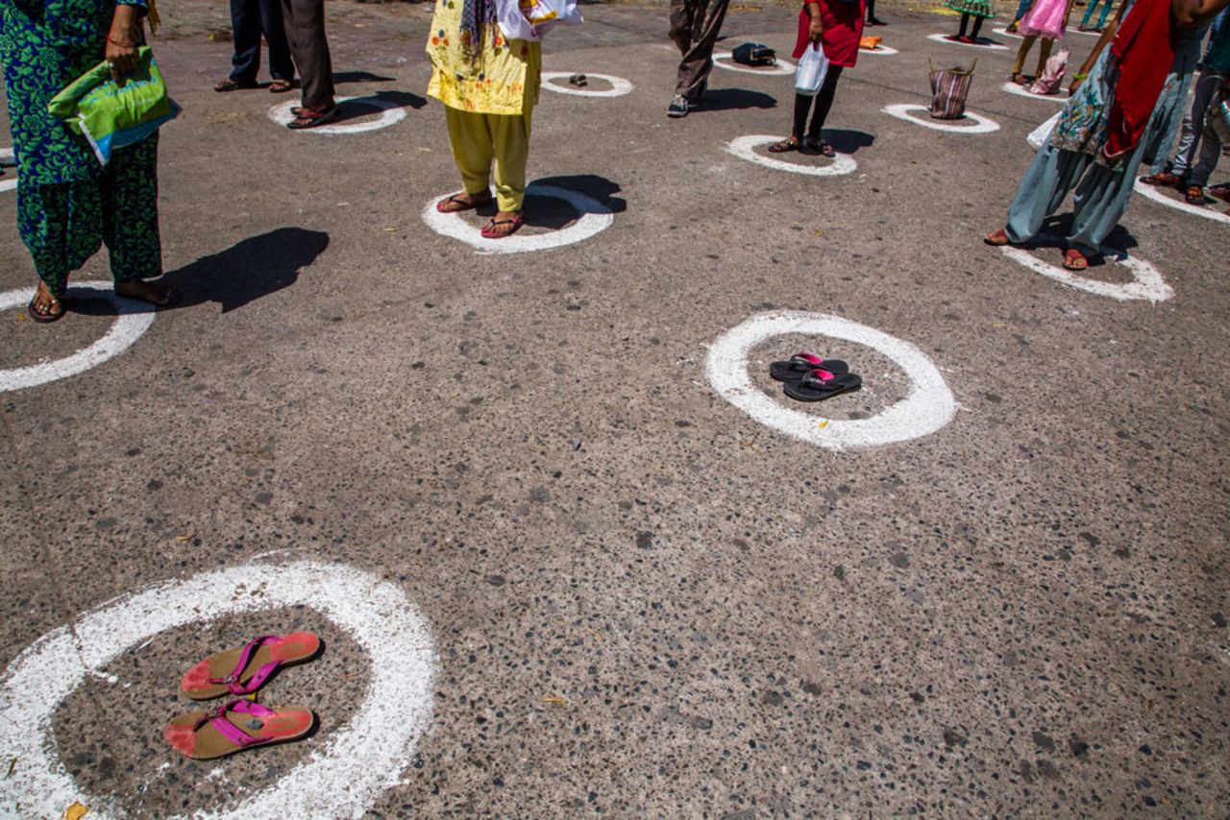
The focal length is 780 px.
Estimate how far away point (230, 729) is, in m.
1.994
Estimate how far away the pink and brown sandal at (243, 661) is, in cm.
214.1
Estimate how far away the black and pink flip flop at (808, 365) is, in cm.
354.1
